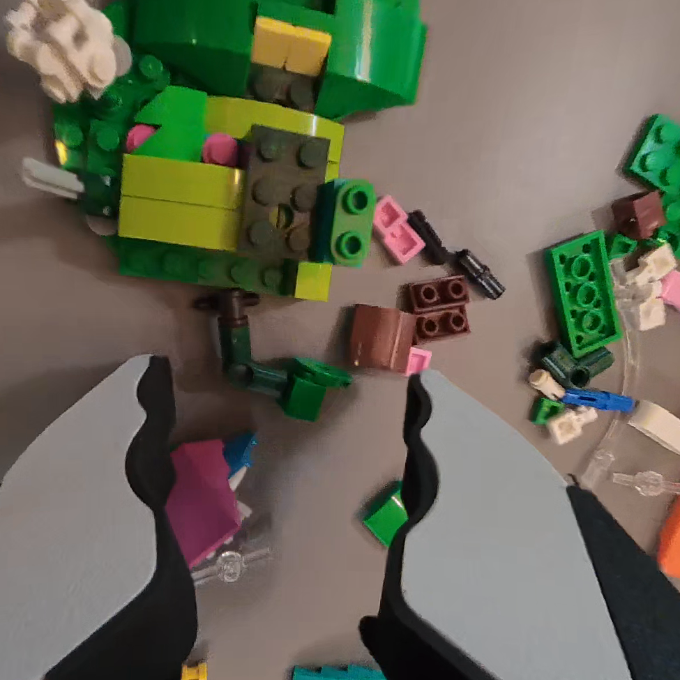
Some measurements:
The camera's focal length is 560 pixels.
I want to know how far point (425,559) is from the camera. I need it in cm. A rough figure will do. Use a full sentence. The estimated depth of point (425,559) from the camera is 8 centimeters.
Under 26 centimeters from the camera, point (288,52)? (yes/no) yes
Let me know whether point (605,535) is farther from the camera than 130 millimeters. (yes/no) no
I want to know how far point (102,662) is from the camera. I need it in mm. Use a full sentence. Point (102,662) is at a depth of 57 millimeters.
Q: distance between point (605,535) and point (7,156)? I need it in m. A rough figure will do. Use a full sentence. A string stretched from point (605,535) to point (7,156) would measure 0.14 meters.
